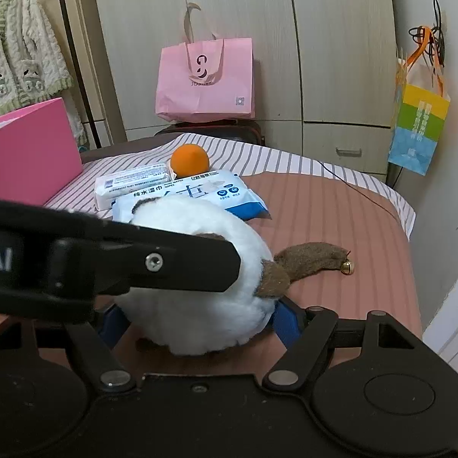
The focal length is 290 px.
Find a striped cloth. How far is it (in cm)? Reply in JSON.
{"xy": [244, 159], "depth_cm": 31.9}
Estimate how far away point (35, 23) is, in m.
0.803
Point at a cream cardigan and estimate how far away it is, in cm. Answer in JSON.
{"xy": [5, 60], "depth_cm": 76.9}
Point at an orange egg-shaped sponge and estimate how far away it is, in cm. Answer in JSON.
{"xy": [189, 159], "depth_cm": 26.4}
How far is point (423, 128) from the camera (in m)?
0.410
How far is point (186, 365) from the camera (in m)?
0.134
